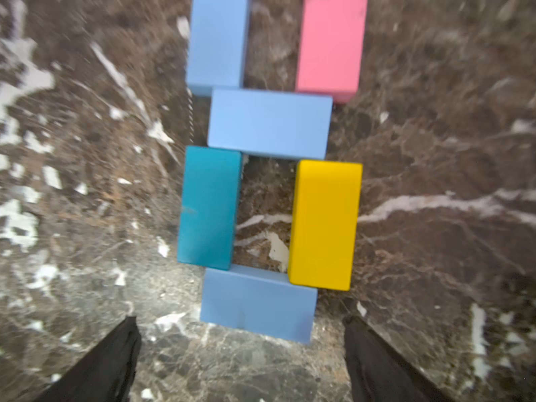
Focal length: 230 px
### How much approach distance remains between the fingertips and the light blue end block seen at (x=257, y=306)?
The axial distance from the jaws to the light blue end block seen at (x=257, y=306) is 2.4 cm.

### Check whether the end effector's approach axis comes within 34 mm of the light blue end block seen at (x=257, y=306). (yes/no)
Yes

